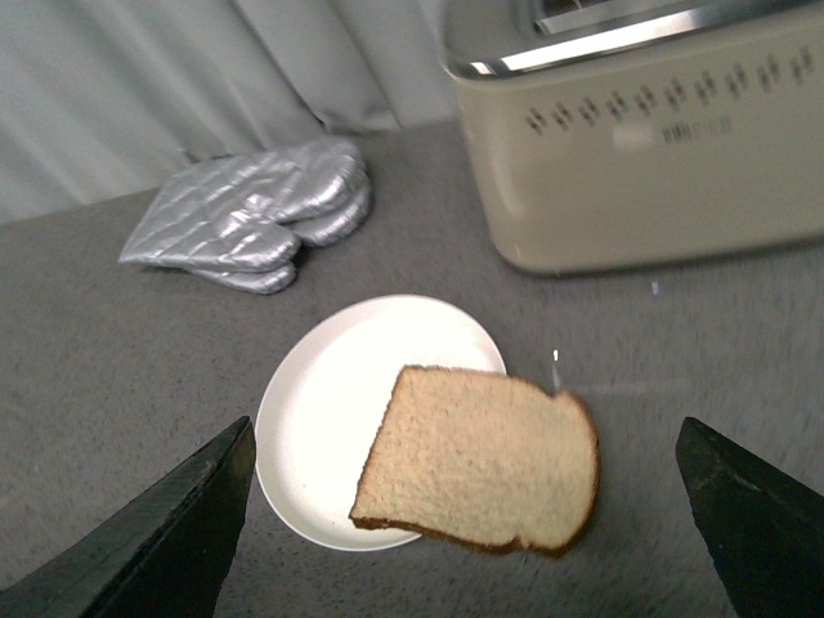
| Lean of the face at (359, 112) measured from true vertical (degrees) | 4° |
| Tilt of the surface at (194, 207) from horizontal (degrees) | 1° |
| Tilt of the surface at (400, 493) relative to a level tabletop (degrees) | 3° |
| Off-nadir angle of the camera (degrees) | 40° |
